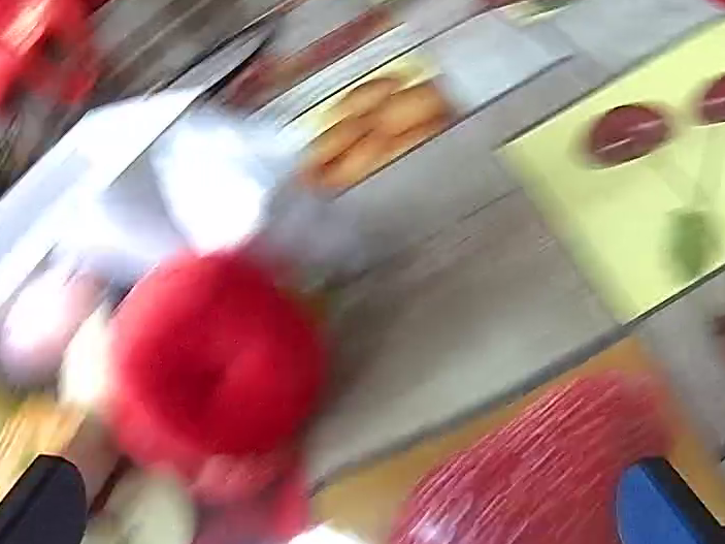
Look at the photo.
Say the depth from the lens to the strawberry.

~17.2 cm

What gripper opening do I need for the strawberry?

~6.5 cm

